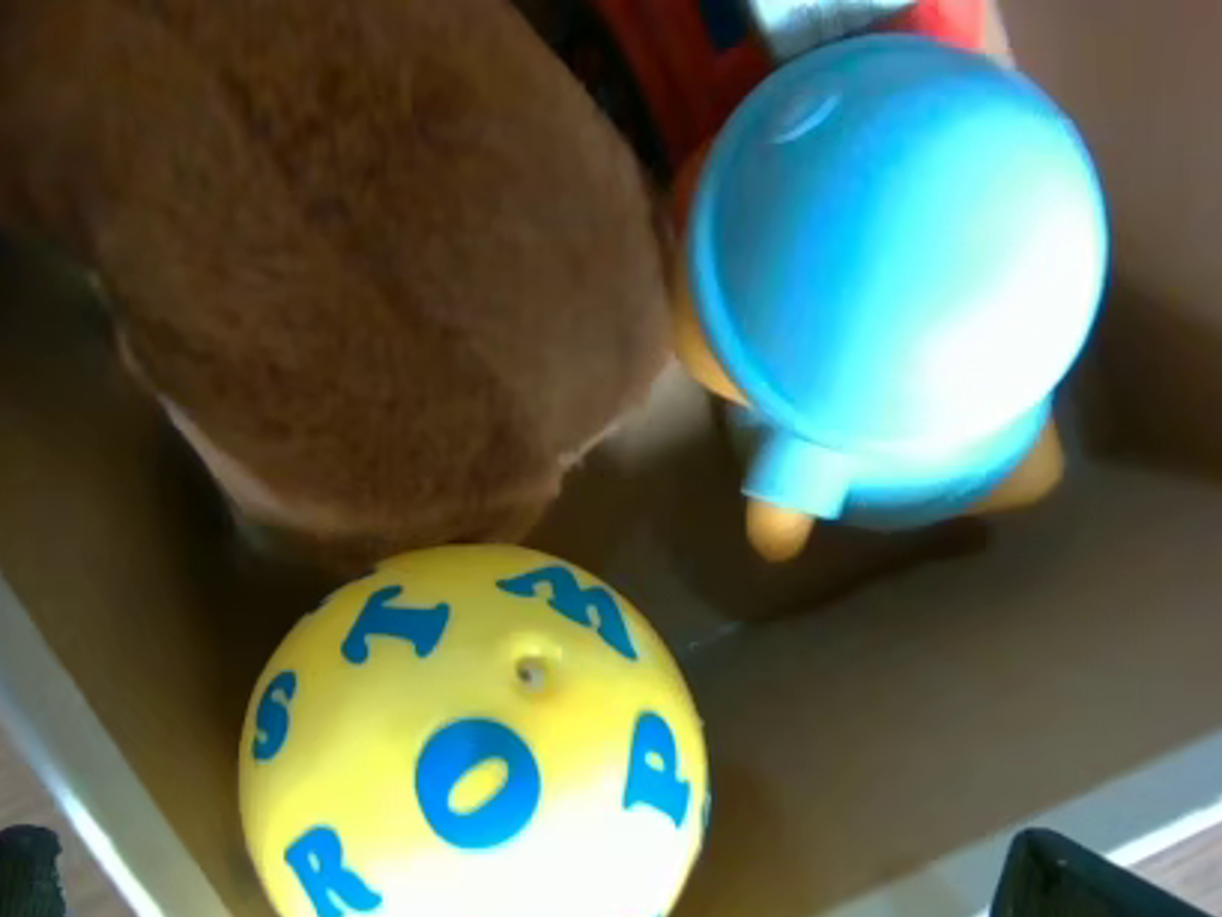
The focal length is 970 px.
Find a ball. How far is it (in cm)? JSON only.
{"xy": [479, 802], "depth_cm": 10.8}
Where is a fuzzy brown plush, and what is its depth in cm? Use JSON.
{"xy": [339, 183], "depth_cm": 11.3}
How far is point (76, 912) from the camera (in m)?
0.23
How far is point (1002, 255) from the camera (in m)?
0.11
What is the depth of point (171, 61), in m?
0.11
